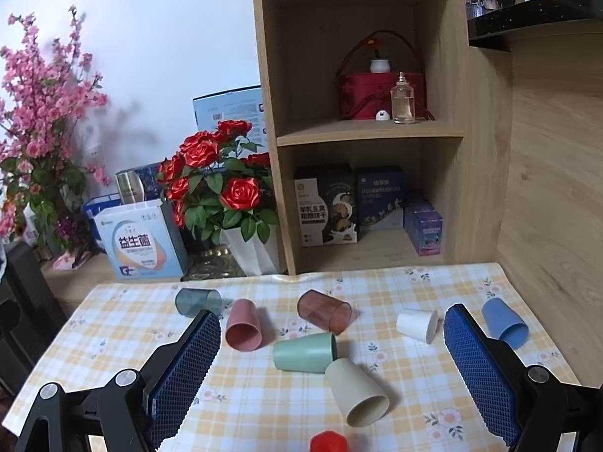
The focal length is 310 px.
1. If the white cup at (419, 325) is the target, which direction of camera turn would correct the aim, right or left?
right
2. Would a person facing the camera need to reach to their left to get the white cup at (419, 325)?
yes
